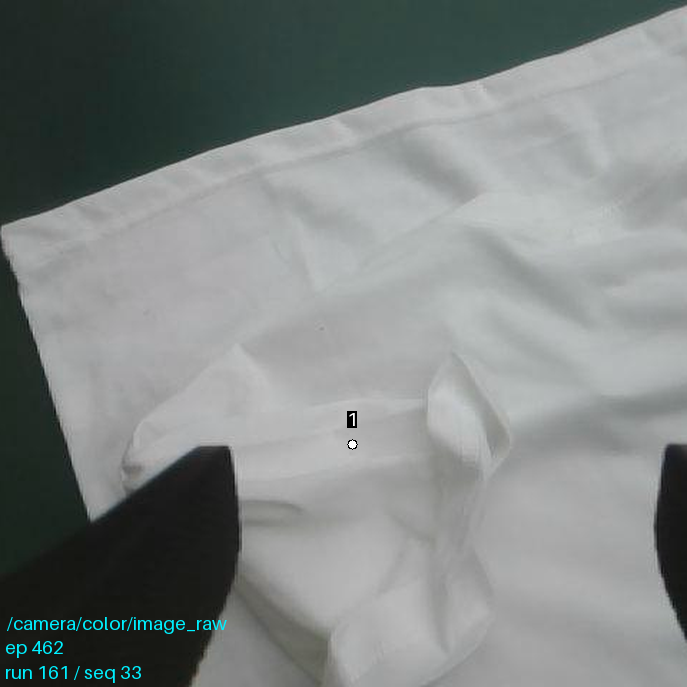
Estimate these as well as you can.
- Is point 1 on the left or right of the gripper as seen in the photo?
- left
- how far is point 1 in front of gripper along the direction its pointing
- 18.3 centimeters
